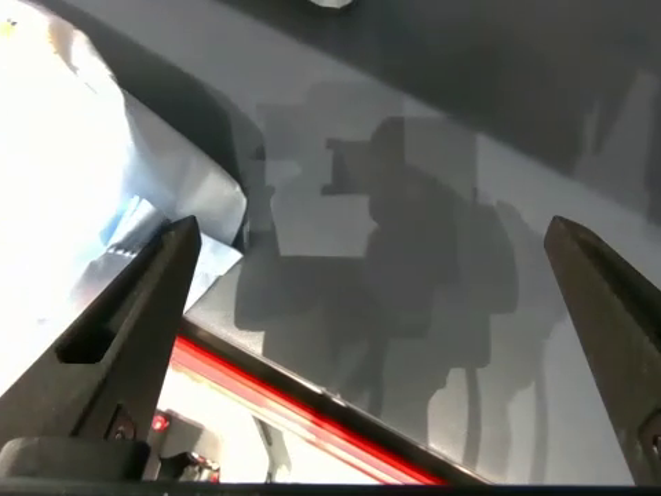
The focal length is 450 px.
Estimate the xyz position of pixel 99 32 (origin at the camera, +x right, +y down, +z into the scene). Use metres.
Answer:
(-0.109, -0.102, 0.213)

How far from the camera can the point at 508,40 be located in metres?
0.21

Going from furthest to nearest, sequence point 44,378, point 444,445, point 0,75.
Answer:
point 444,445
point 0,75
point 44,378

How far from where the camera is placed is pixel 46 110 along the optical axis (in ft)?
0.32

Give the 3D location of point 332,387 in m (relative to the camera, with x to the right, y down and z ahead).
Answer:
(0.001, 0.059, 0.190)

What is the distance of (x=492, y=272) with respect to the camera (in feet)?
0.65

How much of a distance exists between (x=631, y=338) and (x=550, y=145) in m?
0.14

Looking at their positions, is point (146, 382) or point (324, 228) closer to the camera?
point (146, 382)

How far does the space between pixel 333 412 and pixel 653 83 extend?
21.2 cm

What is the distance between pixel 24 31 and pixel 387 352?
16.0 centimetres

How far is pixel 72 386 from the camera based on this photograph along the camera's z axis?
0.236 ft

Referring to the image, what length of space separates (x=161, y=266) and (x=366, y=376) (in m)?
0.12

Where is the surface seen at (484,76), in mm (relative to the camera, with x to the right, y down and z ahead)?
(72, -81, 210)

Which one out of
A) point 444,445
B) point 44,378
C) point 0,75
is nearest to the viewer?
point 44,378

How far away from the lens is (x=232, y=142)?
0.673ft

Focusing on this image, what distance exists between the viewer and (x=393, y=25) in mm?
214

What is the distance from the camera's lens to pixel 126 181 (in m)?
0.10

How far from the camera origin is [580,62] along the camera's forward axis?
0.692 feet

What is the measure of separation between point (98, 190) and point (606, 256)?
11.7 centimetres

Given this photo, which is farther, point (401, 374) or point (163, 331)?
point (401, 374)

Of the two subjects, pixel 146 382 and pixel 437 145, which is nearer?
pixel 146 382

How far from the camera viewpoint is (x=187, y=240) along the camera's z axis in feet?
0.39

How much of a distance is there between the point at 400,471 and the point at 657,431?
4.85 inches
